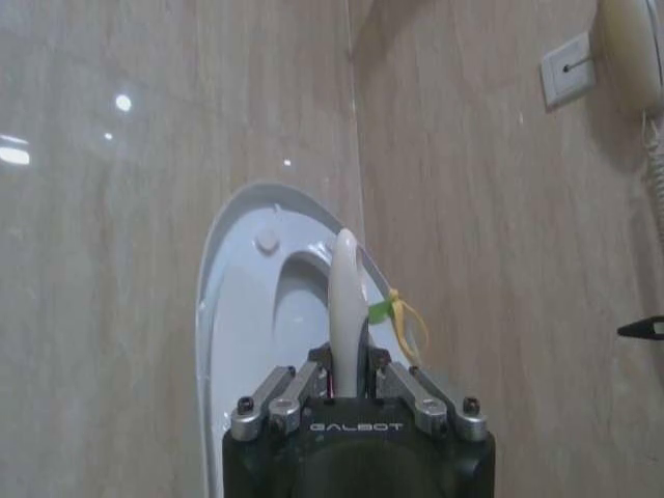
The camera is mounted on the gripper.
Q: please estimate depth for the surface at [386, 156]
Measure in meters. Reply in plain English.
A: The camera is separated from the surface at [386, 156] by 1.076 m.
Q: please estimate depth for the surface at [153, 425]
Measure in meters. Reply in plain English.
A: The camera is separated from the surface at [153, 425] by 0.565 m.
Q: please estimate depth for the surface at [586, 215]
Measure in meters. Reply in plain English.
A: The camera is separated from the surface at [586, 215] by 0.672 m.
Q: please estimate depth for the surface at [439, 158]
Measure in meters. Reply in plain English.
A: The camera is separated from the surface at [439, 158] by 0.939 m.
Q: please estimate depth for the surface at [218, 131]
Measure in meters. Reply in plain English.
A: The camera is separated from the surface at [218, 131] by 0.775 m.
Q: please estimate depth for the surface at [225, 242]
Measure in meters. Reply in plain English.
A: The camera is separated from the surface at [225, 242] by 0.474 m.
